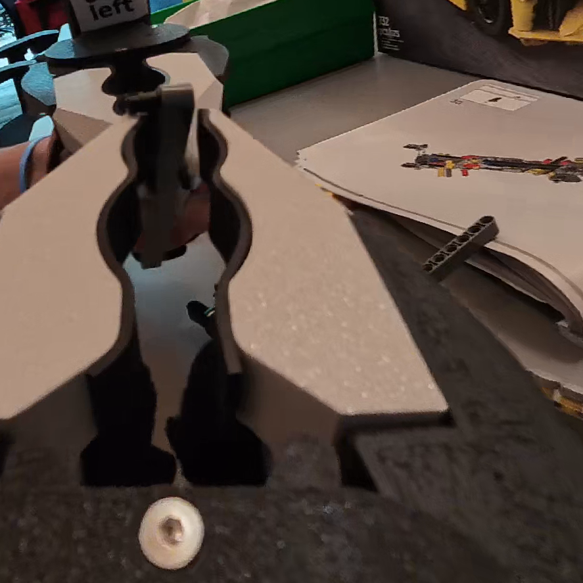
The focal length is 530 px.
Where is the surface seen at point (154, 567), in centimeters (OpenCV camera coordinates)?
(-1.3, 2.4, 5.3)

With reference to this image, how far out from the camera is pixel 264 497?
5.9 centimetres

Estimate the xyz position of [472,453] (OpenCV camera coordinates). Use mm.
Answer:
(19, 16, 71)

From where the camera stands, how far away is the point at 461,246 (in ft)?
0.896

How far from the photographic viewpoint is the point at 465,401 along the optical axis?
0.248ft

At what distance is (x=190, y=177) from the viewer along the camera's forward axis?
145mm

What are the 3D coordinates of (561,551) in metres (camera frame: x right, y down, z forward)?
(0.025, 0.023, 0.065)

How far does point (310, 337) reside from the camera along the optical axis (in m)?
0.078

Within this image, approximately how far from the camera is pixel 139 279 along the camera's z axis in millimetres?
355

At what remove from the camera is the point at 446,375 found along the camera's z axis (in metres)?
0.078

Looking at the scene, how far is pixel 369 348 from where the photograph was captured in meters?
0.079

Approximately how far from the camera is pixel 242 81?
0.570m
